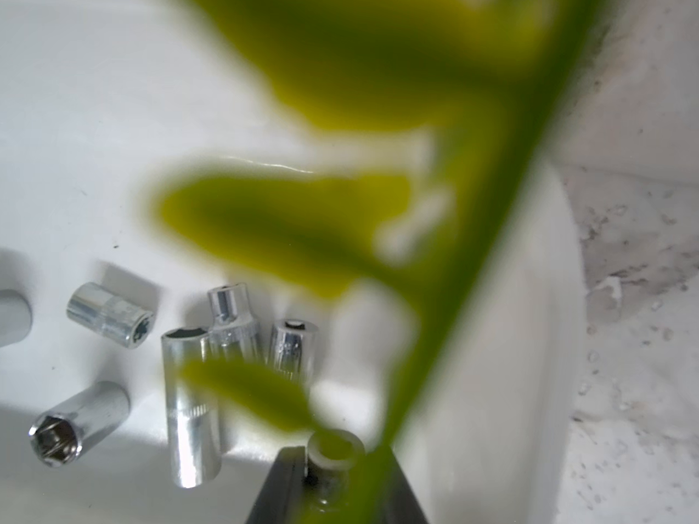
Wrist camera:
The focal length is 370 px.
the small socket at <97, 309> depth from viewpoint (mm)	125
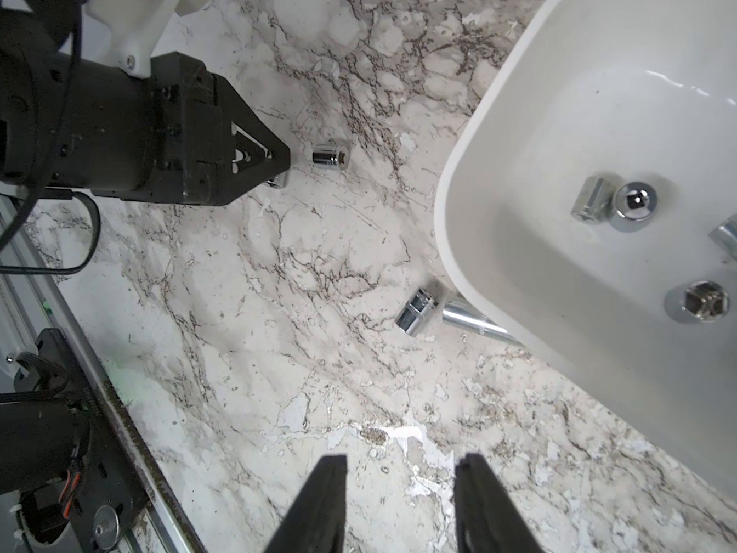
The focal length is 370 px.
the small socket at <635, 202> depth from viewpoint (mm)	179
